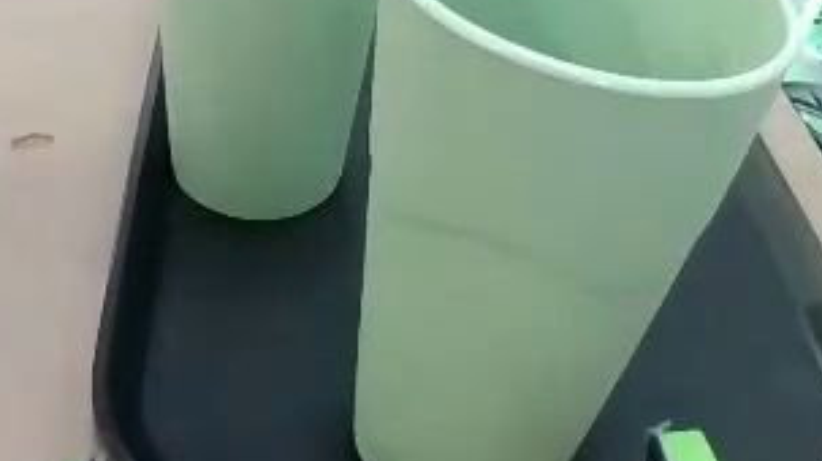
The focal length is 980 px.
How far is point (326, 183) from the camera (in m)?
0.356
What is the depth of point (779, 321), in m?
0.345
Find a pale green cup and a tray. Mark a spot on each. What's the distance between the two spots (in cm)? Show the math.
Pale green cup: at (519, 253), depth ≈ 18.7 cm
Tray: at (229, 321), depth ≈ 31.5 cm
Difference in the image plane ≈ 8.6 cm
Depth difference = 31.5 - 18.7 = 12.8 cm
Straight-line distance = sqrt(difference in the image plane^2 + depth difference^2) = sqrt(8.6^2 + 12.8^2) = 15.4 cm
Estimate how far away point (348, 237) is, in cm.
35.2
